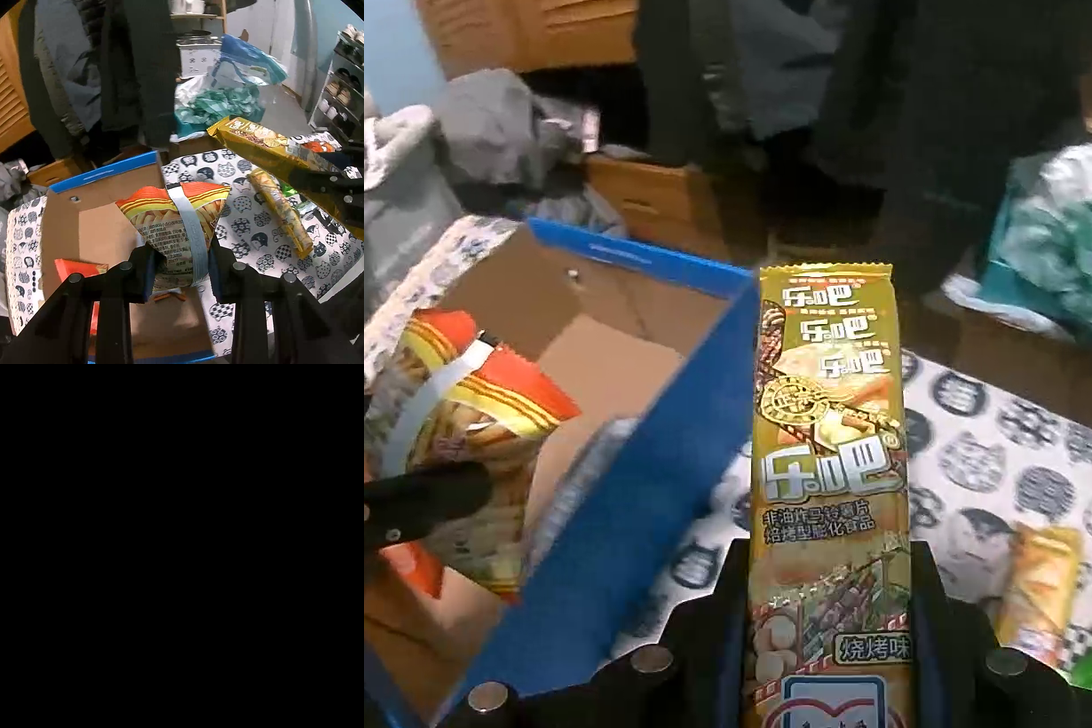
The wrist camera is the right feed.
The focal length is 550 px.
Camera distance of the spot at pixel [824, 594]?
[a] 4.6 centimeters
[b] 9.4 centimeters
b
What distance separates the spot at pixel [922, 626] from the camera?
[a] 3.3 centimeters
[b] 5.2 centimeters
[c] 8.3 centimeters
[d] 13.1 centimeters
c
Measure the spot at pixel [944, 528] to the spot at pixel [922, 626], straight line.
[a] 16.6 centimeters
[b] 24.6 centimeters
b
What's the depth of the spot at pixel [968, 107] in this frame?
[a] 63.2 centimeters
[b] 37.0 centimeters
b
Find the depth of the spot at pixel [944, 528].
[a] 7.1 centimeters
[b] 30.2 centimeters
[c] 14.7 centimeters
b
Quick one: depth of the spot at pixel [552, 63]?
[a] 84.0 centimeters
[b] 51.4 centimeters
[c] 137.3 centimeters
a
The spot at pixel [676, 361] is how far from the camera?
[a] 42.6 centimeters
[b] 63.6 centimeters
[c] 28.5 centimeters
a
i need the depth for the spot at pixel [1020, 292]
[a] 69.8 centimeters
[b] 42.2 centimeters
b
